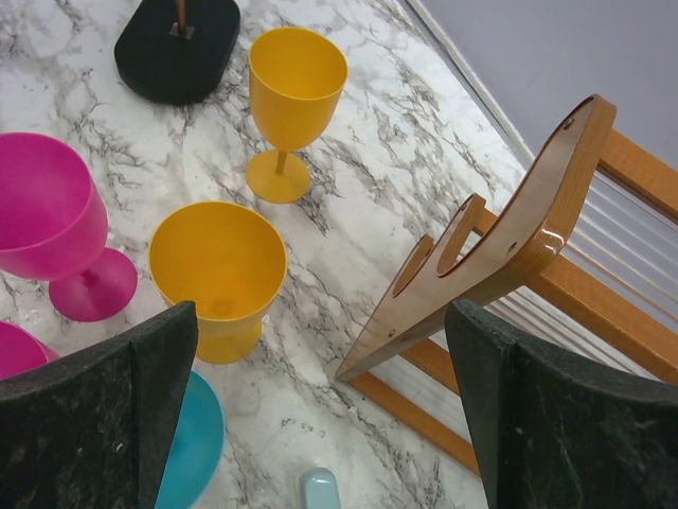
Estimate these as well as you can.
[request] What's nearer the camera in this picture, point (618, 230) or point (131, 105)?
[reply] Point (618, 230)
[request] Distance from camera: which is greater, point (573, 190) or point (122, 121)?
[reply] Point (122, 121)
[request] distance from camera to point (529, 238) (cm)?
[reply] 15.1 centimeters
[request] Point (217, 162) and point (474, 205): which is further from the camera?
[reply] Point (217, 162)
[request] need distance point (529, 238) to point (573, 190)
(in cm)
[reply] 2.7 centimeters
[request] Any idea how far point (474, 205) is from point (122, 121) (cm)?
[reply] 39.8 centimeters
